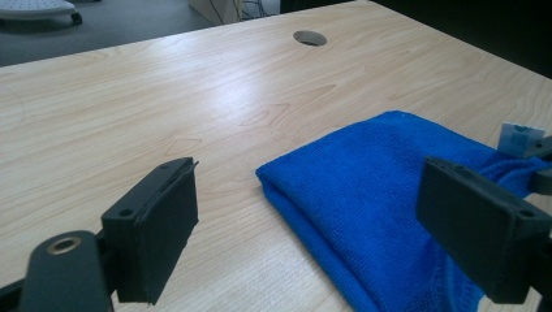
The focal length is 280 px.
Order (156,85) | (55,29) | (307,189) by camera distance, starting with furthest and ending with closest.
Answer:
(55,29) > (156,85) > (307,189)

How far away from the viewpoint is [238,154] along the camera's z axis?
0.232m

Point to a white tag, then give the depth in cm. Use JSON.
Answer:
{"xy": [521, 138], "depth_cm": 16.7}

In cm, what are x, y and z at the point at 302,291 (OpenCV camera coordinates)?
(1.5, 7.9, 16.4)

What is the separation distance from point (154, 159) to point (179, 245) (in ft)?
0.493

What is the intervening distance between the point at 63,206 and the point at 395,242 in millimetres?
213

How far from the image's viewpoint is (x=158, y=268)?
71 mm

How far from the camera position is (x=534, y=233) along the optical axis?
0.201 feet

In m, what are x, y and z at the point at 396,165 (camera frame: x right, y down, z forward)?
(0.093, 0.008, 0.219)

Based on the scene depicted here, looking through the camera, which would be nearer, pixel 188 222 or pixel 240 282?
pixel 188 222

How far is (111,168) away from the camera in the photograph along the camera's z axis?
0.206 meters

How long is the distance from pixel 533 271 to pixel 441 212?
2.5 centimetres

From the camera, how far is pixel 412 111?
0.308m

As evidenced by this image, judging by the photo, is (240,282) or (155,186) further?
(240,282)

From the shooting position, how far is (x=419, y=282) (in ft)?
0.517

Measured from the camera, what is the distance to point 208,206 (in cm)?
19.5

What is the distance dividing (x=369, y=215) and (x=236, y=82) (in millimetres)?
196

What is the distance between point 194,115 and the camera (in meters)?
0.258
